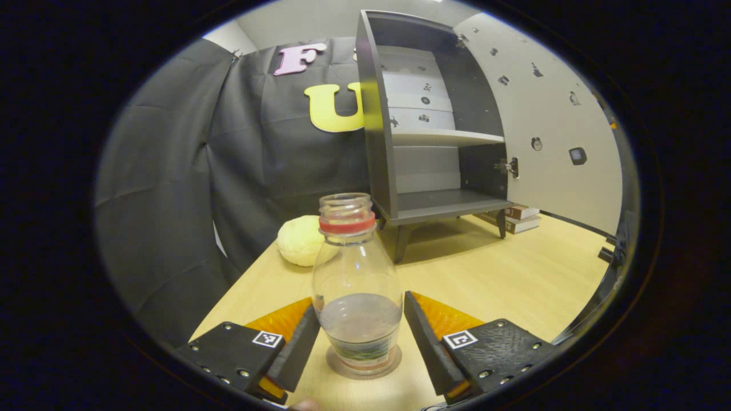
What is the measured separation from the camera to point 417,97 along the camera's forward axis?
600 millimetres

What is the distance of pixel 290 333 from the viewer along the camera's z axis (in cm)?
7.9

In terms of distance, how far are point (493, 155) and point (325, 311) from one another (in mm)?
638

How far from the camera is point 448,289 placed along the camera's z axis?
1.013ft

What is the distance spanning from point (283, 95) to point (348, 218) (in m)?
0.927

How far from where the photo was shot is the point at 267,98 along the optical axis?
0.645m

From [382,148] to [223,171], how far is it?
745mm

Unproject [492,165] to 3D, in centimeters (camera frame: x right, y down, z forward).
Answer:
(42.7, -16.2, 47.7)

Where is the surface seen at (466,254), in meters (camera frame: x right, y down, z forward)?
(0.279, 0.141, 0.421)

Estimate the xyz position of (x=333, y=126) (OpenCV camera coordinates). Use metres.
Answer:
(-0.133, -0.413, 0.720)

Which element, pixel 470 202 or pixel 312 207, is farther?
pixel 312 207

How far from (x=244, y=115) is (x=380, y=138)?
28.96 inches

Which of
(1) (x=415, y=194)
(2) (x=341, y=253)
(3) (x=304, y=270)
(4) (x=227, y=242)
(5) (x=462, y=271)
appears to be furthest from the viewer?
(4) (x=227, y=242)

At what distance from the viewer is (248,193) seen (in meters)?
0.706

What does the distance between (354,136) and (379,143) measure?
37.5cm

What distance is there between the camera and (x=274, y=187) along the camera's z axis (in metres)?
0.732

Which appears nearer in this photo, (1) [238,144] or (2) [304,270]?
(2) [304,270]

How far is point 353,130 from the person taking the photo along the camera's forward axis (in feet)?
2.434

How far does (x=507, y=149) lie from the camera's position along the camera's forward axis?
394 mm

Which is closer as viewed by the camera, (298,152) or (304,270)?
(304,270)

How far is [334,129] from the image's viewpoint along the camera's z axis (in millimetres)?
723

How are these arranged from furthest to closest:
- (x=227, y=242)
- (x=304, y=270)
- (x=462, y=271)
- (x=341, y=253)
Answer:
(x=227, y=242)
(x=304, y=270)
(x=462, y=271)
(x=341, y=253)

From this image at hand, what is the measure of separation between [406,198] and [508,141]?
1.306 ft
